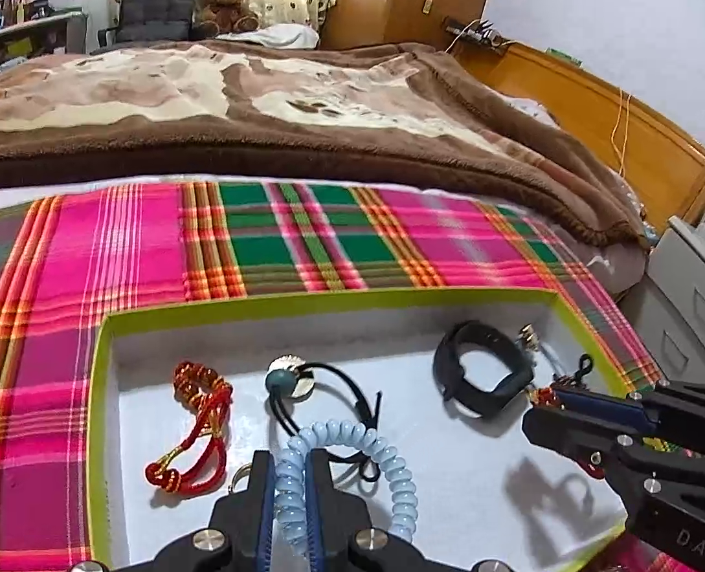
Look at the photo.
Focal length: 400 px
**Is point (28, 472) or is point (285, 175) the farther one from the camera?
a: point (285, 175)
b: point (28, 472)**
a

**Compare the depth of point (360, 23) and point (36, 494). Which is farther?
a: point (36, 494)
b: point (360, 23)**
b

**How far back from point (1, 445) is point (437, 49) along the optical axis?
a: 164.1 cm
b: 101.3 cm**
a

**What depth does the camera see point (430, 349) at?
a: 12.5 cm
b: 22.0 cm
c: 38.6 cm**
b

**Length of the straight line joining point (285, 175) and point (430, 349)?
a: 30.5 cm
b: 12.8 cm
c: 19.8 cm
d: 8.3 cm**
a

